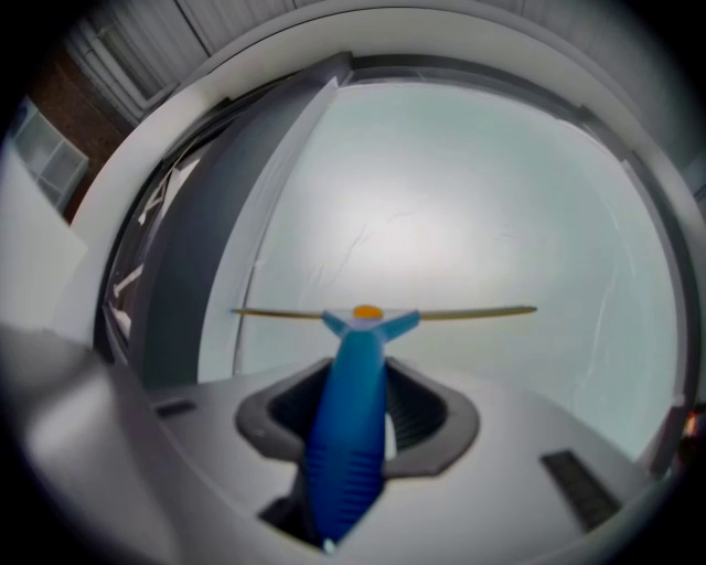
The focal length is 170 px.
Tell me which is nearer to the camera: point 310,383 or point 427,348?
point 310,383

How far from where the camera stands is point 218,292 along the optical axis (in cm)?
16.5

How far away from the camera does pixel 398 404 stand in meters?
0.077

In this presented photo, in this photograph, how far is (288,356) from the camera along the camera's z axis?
17.2 centimetres

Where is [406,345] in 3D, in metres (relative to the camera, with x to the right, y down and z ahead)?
(0.050, 0.067, 0.155)

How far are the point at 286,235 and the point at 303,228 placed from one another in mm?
29

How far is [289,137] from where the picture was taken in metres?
0.251

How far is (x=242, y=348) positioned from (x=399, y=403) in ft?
0.686

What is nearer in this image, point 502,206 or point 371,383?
point 371,383

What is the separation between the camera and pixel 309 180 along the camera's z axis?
0.252 m

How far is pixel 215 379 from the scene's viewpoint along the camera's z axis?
146 mm

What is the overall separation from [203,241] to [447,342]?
0.922 ft

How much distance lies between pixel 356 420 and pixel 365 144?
14.82 inches

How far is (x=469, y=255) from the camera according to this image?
170mm

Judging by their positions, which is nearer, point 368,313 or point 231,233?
point 368,313

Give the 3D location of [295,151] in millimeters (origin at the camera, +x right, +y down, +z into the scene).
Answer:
(-125, -257, 275)

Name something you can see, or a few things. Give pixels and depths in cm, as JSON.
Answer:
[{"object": "blue handle", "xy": [350, 408], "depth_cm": 6.7}, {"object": "blade", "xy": [469, 313], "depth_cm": 15.2}]

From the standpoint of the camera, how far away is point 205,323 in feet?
0.480
